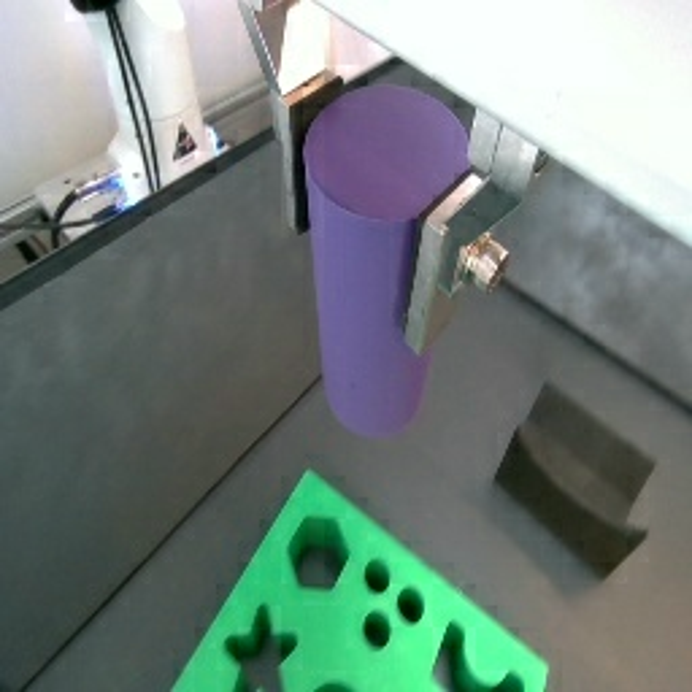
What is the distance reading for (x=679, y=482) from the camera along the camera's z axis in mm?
457

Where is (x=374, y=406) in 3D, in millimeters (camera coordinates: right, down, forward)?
(15, 18, 179)

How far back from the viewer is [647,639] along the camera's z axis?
14.84 inches

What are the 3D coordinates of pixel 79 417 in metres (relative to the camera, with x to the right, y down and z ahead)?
(-0.230, 0.046, 0.375)

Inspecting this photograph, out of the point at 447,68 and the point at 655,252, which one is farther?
the point at 655,252

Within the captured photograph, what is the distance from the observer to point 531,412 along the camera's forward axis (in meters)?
0.487

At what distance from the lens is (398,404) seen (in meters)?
0.181

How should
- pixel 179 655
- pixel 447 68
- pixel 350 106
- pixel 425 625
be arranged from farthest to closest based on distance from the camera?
pixel 179 655 > pixel 425 625 > pixel 350 106 > pixel 447 68

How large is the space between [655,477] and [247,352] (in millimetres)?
459

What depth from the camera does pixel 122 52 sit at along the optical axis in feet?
1.658

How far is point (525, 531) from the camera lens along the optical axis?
0.426m

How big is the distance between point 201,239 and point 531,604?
1.377ft

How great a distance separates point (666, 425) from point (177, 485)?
55.4cm

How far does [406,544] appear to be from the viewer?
417 millimetres

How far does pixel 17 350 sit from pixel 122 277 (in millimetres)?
96

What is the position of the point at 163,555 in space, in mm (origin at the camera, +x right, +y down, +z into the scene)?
(-169, 150, 408)

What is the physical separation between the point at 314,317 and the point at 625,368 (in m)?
0.401

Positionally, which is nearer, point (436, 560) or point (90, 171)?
point (436, 560)

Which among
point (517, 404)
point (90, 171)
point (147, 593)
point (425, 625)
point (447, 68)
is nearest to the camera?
point (447, 68)

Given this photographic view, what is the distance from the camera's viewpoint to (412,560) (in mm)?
360

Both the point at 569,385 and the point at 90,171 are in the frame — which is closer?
the point at 569,385

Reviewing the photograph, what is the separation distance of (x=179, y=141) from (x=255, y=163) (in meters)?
0.172

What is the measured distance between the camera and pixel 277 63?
12.9 cm
